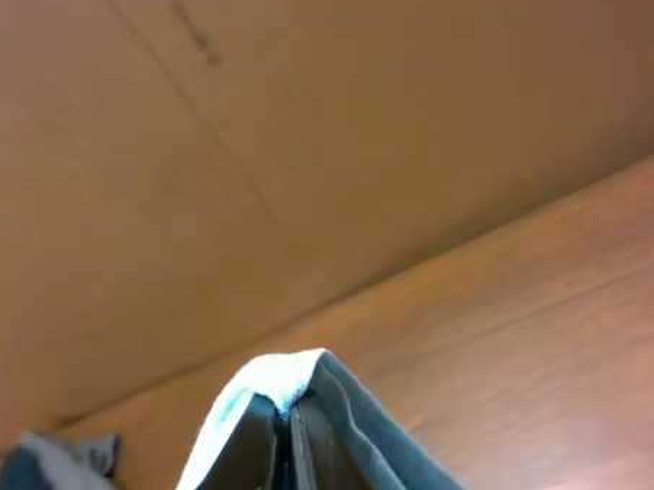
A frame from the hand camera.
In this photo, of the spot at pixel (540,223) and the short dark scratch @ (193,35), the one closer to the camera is the short dark scratch @ (193,35).
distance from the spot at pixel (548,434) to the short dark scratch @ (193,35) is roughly 60 centimetres
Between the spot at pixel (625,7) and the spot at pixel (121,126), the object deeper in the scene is the spot at pixel (625,7).
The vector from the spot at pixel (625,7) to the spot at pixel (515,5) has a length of 16 centimetres.
